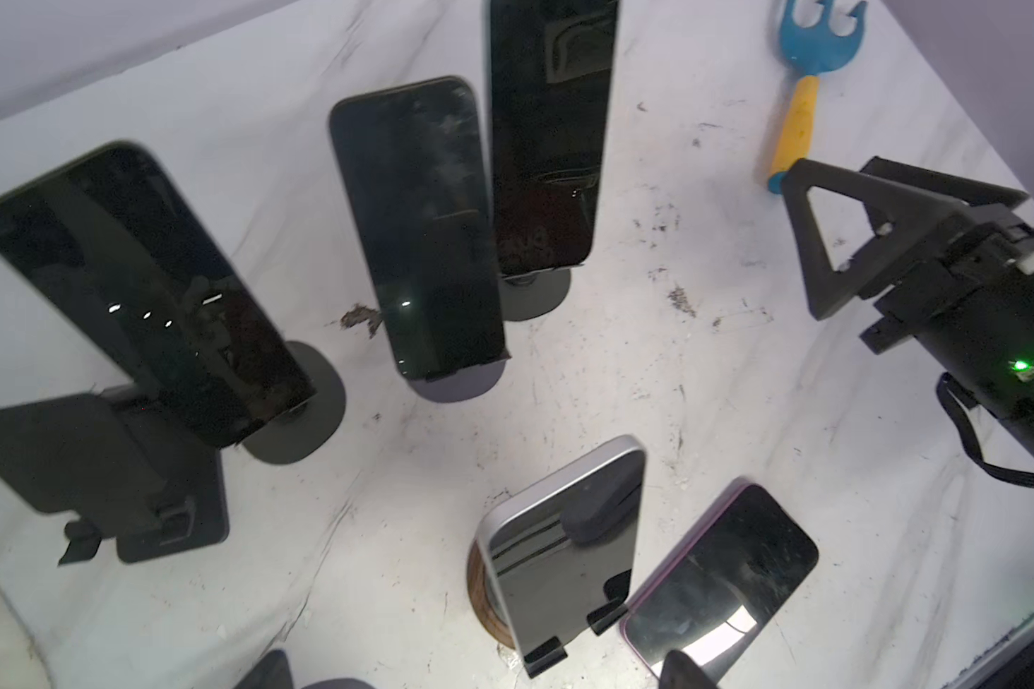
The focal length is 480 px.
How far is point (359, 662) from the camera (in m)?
0.32
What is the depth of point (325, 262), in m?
0.37
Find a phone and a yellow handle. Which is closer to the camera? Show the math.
Phone: at (737, 567), depth ≈ 34.2 cm
Yellow handle: at (797, 128), depth ≈ 40.1 cm
Depths: 34.2 < 40.1
Closer to the camera: phone
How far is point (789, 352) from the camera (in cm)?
38.6
